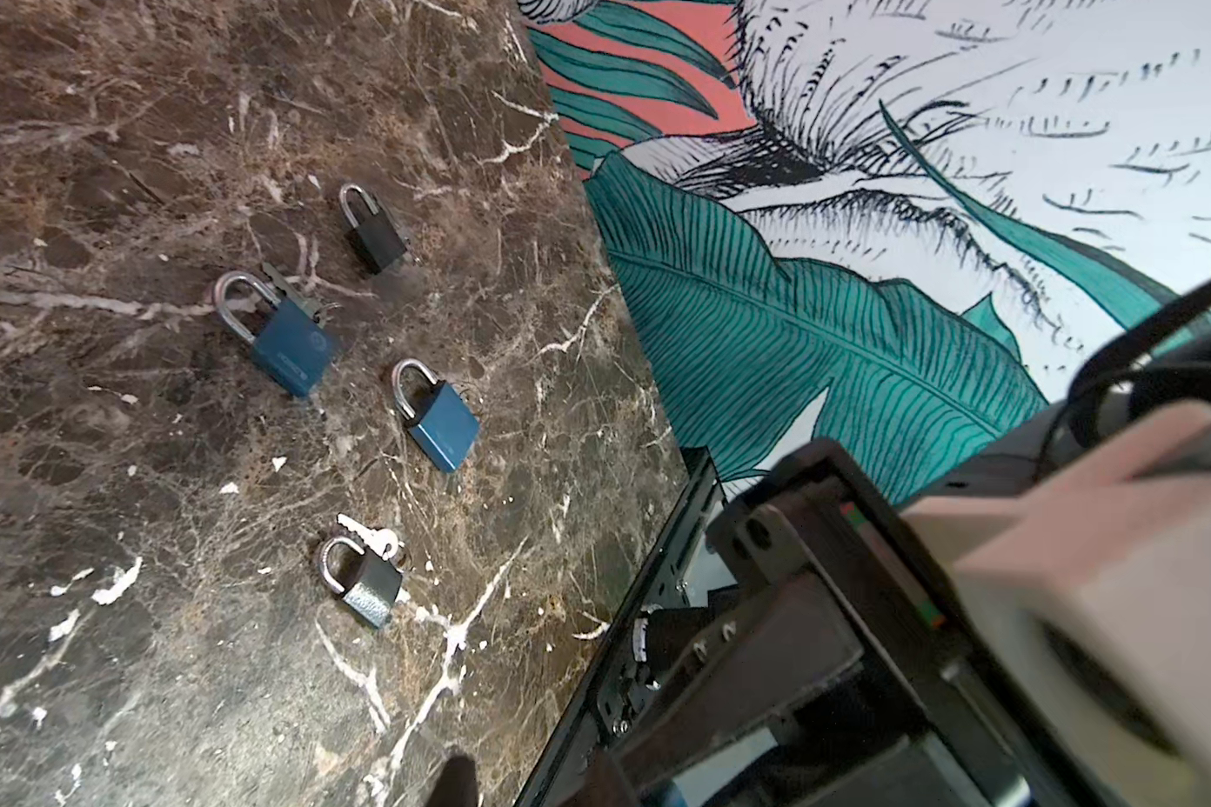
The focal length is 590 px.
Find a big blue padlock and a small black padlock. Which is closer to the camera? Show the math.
Big blue padlock: at (294, 350), depth ≈ 30.2 cm
Small black padlock: at (376, 238), depth ≈ 36.6 cm
Comparison: 30.2 < 36.6
Closer to the camera: big blue padlock
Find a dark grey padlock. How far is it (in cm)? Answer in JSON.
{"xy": [370, 596], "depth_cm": 31.2}
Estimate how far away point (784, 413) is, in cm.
70.3
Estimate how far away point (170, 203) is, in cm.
28.0
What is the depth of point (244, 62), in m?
0.327
